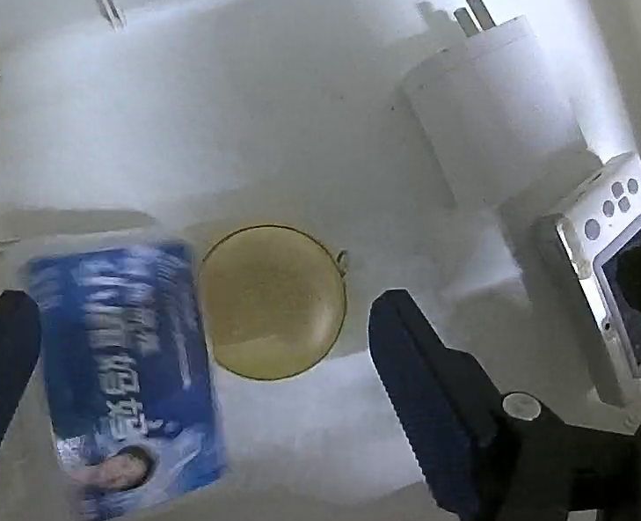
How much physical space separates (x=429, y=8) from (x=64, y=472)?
21.4 centimetres

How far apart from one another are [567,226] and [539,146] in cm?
3.2

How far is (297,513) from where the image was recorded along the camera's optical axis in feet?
0.65

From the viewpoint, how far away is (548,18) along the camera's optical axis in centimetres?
20.9

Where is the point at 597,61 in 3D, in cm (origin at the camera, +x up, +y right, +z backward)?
(8.2, 13.2, -21.4)

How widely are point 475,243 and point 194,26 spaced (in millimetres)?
134

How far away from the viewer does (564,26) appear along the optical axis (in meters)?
0.21

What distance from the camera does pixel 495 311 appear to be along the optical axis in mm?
207

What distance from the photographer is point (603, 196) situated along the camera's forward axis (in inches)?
7.43

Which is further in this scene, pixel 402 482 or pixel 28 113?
pixel 402 482

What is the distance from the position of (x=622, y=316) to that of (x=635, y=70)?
0.12 m

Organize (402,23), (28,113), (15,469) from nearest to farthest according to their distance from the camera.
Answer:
1. (15,469)
2. (28,113)
3. (402,23)

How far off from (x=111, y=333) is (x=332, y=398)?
86 millimetres

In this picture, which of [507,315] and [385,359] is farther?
[507,315]

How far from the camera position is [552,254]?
0.20 m

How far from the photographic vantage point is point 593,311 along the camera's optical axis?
18.9cm

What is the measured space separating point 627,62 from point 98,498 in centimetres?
27.9

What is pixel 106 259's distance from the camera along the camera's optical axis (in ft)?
0.49

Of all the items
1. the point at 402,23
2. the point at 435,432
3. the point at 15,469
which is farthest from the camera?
the point at 402,23

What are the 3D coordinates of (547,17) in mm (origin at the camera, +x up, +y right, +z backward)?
(100, 106, -209)

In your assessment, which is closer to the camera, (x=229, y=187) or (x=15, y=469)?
(x=15, y=469)

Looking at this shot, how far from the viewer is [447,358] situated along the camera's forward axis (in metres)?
0.10

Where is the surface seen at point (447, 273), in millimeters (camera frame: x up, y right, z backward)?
(-6, 48, -203)
